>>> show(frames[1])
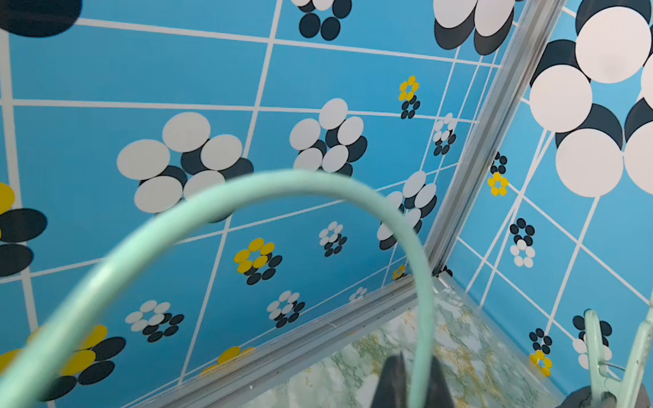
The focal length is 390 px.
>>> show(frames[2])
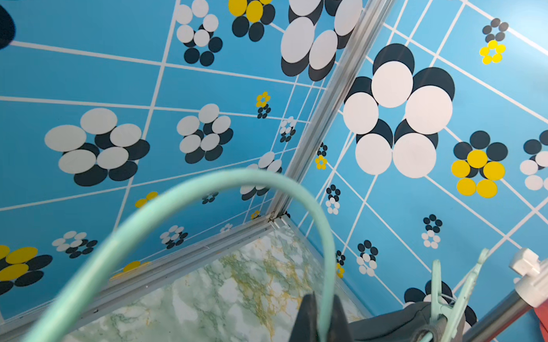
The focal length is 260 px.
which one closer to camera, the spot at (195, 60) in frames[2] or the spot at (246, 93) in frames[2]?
spot at (195, 60) in frames[2]
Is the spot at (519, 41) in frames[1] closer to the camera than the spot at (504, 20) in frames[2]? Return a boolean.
false
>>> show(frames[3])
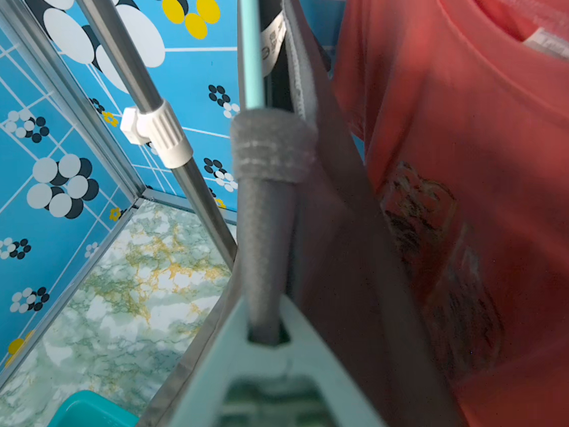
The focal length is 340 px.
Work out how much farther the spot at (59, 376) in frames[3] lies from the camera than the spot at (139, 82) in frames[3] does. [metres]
0.323
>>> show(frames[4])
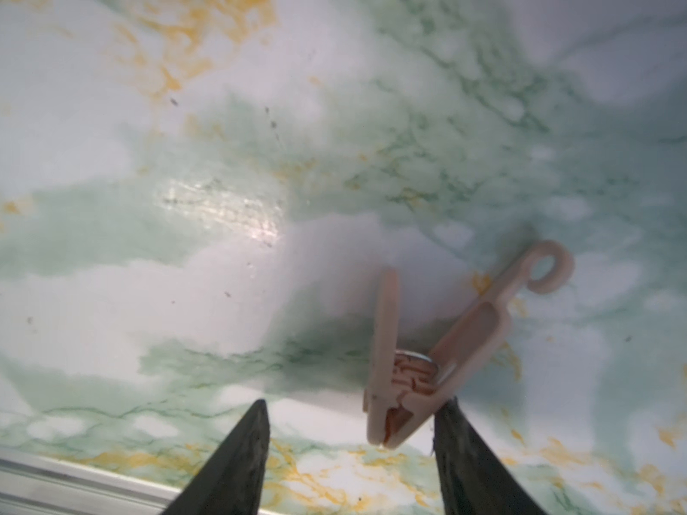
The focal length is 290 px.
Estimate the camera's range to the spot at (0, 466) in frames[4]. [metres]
0.133
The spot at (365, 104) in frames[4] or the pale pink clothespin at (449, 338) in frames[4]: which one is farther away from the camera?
pale pink clothespin at (449, 338) in frames[4]
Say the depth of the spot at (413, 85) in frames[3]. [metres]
0.229
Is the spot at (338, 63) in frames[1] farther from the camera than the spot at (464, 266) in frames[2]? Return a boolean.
false
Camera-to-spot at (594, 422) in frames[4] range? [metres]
0.104
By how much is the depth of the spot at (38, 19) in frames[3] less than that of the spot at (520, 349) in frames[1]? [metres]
0.115
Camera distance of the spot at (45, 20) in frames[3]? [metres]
0.496
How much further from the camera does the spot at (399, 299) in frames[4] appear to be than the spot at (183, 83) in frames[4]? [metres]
0.020
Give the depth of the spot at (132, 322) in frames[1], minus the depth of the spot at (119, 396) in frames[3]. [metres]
-0.080
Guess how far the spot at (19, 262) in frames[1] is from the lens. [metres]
0.345
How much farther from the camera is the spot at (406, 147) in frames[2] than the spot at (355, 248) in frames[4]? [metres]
0.449
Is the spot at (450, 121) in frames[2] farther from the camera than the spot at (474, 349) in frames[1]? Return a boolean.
false
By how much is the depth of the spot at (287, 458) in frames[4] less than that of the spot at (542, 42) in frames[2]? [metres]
0.236
